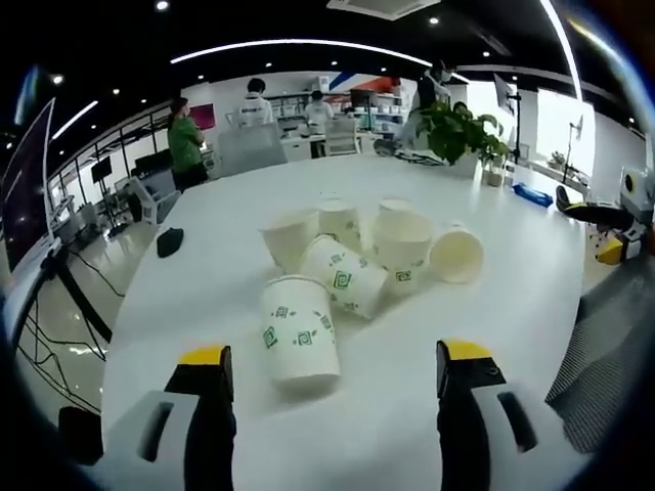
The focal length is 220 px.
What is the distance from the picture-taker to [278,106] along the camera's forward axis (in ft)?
12.902

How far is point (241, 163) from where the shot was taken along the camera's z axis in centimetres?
135.1

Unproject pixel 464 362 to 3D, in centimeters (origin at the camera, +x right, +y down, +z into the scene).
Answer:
(5.8, 5.2, 7.4)

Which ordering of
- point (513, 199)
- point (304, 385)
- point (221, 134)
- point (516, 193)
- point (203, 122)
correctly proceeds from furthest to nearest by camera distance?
point (203, 122), point (221, 134), point (516, 193), point (513, 199), point (304, 385)

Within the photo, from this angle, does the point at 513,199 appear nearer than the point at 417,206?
No

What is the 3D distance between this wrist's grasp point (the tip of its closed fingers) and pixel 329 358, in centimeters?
3.3

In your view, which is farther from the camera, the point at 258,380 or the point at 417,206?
the point at 417,206

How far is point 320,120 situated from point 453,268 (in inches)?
153.19

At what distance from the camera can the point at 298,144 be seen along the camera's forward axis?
8.469ft

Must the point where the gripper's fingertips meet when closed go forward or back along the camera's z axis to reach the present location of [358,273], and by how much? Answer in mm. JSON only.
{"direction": "forward", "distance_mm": 78}

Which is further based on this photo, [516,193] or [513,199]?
[516,193]

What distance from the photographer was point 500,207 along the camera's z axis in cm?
47.7

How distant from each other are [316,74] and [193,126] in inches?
162.34

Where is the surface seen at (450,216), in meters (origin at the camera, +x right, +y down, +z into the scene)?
(0.261, -0.068, 0.431)

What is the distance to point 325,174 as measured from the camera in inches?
31.45

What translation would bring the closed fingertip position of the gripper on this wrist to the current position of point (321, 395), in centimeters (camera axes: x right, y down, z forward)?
(-0.8, 8.2, 3.8)

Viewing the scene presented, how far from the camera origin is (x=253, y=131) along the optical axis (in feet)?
4.363

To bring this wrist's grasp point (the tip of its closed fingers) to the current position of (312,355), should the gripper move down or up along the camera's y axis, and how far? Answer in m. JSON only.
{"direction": "down", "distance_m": 0.024}

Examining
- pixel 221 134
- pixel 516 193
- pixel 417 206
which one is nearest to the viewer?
pixel 417 206

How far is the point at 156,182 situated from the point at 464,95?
7.143 meters

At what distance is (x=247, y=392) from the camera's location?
16.1 cm

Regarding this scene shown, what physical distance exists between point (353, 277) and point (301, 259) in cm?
5.8

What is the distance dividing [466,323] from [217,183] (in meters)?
1.071

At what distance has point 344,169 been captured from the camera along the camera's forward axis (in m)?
0.856

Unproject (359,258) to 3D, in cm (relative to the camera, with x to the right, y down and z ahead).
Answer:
(2.6, 1.1, 21.7)

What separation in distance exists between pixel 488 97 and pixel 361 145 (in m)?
4.130

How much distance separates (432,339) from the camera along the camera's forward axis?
196 mm
